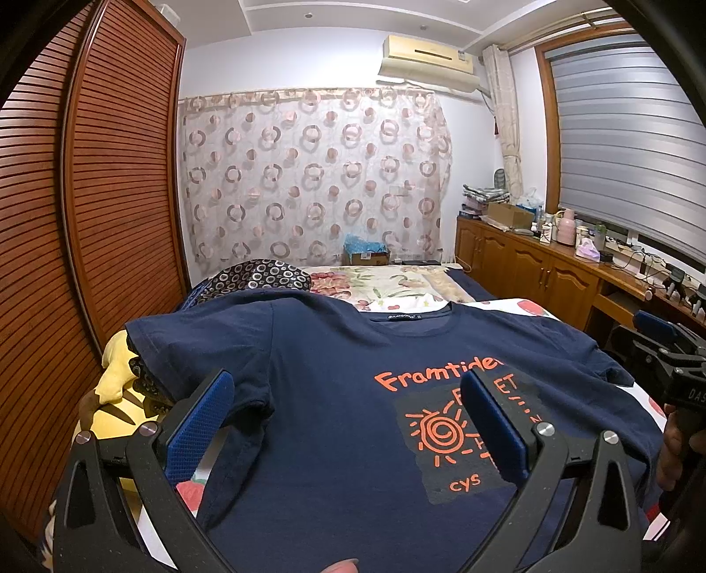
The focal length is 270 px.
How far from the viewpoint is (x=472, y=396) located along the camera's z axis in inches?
3.71

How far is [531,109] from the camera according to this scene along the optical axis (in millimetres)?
1423

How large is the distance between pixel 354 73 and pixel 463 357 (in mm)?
2299

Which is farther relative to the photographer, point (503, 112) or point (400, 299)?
point (503, 112)

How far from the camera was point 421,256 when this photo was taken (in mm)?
2290

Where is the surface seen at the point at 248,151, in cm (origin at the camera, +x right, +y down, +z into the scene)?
(-75.8, -112.8, 181.2)

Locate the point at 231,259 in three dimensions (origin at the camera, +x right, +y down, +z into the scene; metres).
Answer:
(-0.958, -0.307, 2.129)

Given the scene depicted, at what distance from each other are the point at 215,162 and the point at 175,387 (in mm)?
2150

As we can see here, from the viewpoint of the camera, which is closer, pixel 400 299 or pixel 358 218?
pixel 400 299

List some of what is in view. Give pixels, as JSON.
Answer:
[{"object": "ring-patterned pillow", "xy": [256, 280]}, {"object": "yellow plush", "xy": [115, 397]}]

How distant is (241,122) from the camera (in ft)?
5.602

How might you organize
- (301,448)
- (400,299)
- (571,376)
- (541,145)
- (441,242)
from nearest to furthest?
1. (301,448)
2. (571,376)
3. (400,299)
4. (541,145)
5. (441,242)

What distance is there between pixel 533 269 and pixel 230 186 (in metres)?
2.238

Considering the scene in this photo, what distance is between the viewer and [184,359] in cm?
21.8

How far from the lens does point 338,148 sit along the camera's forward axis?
190.9 cm

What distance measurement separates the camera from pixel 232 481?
177 millimetres

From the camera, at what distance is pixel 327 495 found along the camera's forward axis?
0.178 meters

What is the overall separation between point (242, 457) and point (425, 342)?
28.4 centimetres
